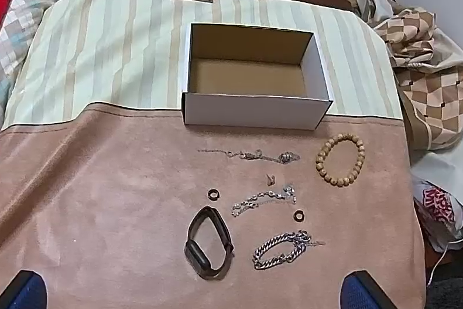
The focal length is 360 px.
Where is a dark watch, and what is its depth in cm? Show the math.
Position in the image: (199, 261)
Edge pixels: (195, 215), (220, 277)
Size in pixels = sqrt((220 - 195)^2 + (277 - 215)^2) = 67 px
True size: about 7.7 cm
Depth = focal length * true size / size in pixels = 360 * 7.7 / 67 = 41.4 cm
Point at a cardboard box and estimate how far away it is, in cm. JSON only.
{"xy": [245, 75], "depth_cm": 50.2}
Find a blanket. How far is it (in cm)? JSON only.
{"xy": [99, 181], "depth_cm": 43.2}
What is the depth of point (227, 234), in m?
0.406
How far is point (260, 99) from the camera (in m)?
0.410
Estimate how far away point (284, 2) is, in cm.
57.7
